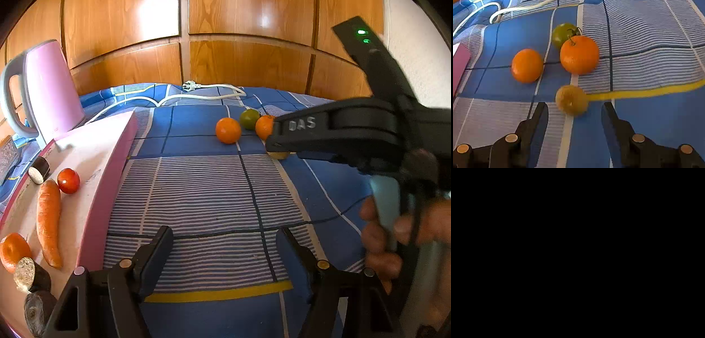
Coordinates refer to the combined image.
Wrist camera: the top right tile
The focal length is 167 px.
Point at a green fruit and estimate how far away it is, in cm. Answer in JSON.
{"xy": [563, 34], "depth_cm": 18.1}
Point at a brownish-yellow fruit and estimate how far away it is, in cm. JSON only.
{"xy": [572, 99], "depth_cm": 13.0}
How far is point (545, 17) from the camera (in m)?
0.24
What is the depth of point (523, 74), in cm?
16.7
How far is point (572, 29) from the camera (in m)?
0.18
